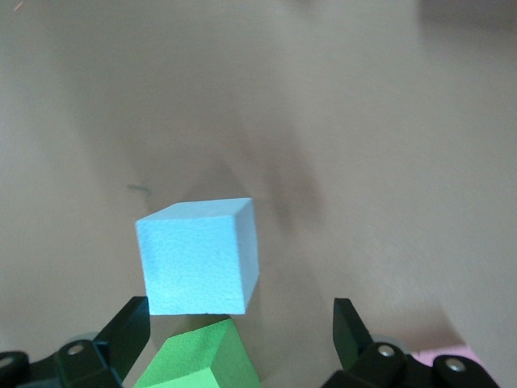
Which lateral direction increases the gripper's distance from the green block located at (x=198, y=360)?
right
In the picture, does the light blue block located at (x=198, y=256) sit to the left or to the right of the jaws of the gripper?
left
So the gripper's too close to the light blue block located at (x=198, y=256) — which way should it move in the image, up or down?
down
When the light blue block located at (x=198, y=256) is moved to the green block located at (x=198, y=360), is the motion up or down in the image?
down
